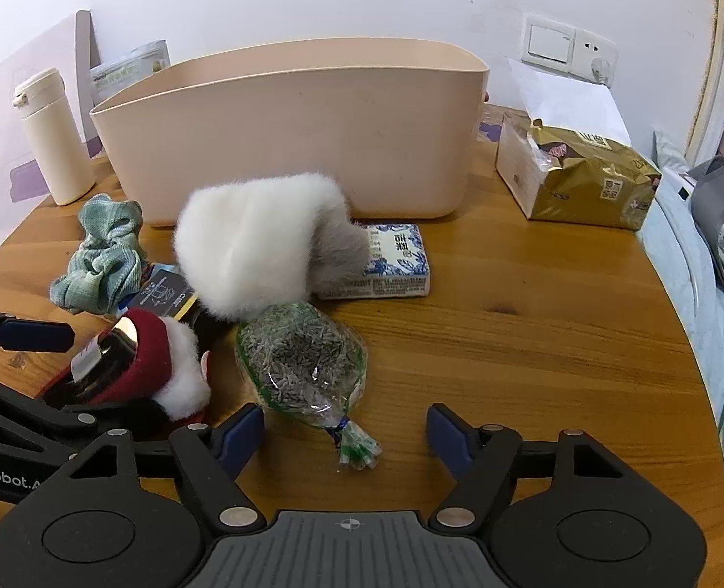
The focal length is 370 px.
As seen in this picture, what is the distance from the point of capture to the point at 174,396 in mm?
134

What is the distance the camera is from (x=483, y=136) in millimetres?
404

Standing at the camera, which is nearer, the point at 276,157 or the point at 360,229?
the point at 360,229

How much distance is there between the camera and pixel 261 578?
39 mm

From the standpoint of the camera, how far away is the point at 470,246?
0.25 metres

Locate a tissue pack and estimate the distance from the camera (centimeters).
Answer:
(392, 264), 20.1 centimeters

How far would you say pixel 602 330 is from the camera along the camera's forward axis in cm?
19.4

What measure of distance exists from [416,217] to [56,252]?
0.34 metres

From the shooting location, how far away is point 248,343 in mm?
140

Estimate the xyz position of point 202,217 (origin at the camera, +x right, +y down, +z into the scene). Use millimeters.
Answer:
(-78, -39, 167)

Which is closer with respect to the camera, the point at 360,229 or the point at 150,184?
the point at 360,229

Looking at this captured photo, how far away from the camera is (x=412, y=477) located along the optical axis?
14.0 cm

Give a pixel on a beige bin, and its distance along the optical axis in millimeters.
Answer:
[294, 127], 199 millimeters

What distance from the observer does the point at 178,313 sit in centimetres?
16.4

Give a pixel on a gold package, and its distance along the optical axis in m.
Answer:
[579, 175], 0.237 m

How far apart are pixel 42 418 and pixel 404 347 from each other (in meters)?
0.17

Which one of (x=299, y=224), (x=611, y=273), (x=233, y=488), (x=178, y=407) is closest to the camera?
(x=233, y=488)

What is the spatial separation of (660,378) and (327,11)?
24.10 inches

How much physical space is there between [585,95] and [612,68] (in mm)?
307

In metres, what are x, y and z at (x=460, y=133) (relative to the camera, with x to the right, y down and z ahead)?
(0.061, -0.100, 0.207)

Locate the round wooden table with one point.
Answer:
[549,347]

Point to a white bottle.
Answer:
(54,136)
